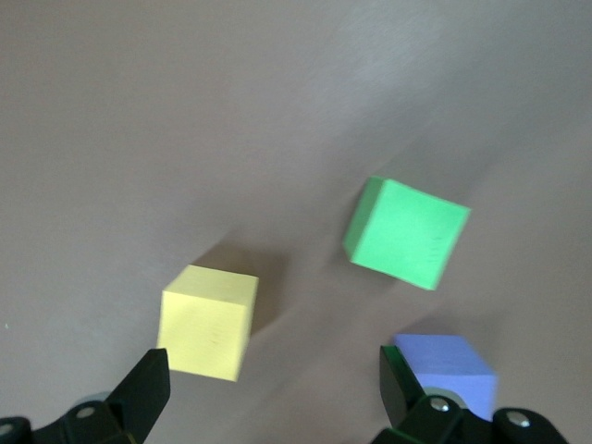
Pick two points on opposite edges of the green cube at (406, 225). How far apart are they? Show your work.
Real size: about 6.1 cm
Endpoints: (388, 275), (419, 190)
Size in the image = sqrt((419 - 388)^2 + (275 - 190)^2) = 90 px
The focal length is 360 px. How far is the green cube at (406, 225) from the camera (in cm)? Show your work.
Depth = focal length * real size / size in the image = 360 * 6.1 / 90 = 24.4 cm
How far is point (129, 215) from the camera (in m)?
0.30
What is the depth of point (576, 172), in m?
0.29
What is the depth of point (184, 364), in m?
0.26
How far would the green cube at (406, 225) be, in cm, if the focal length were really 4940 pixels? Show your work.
Depth = focal length * real size / size in the image = 4940 * 6.1 / 90 = 334.8 cm
